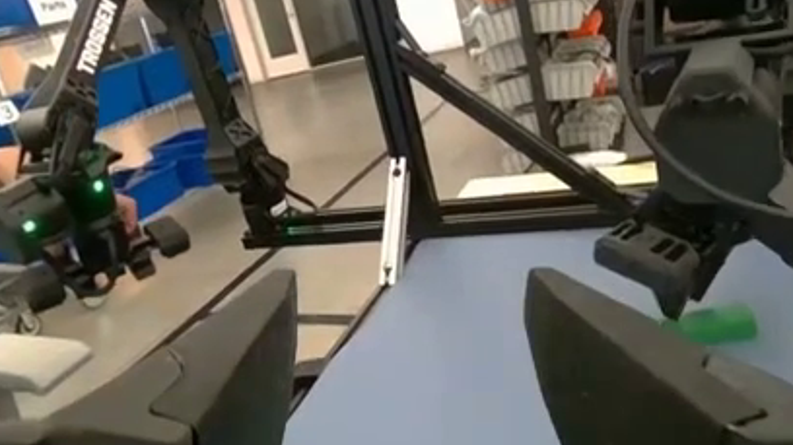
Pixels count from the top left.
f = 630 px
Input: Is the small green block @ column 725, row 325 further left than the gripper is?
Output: No.
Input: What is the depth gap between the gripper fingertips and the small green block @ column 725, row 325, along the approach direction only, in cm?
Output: 28.1 centimeters or so.
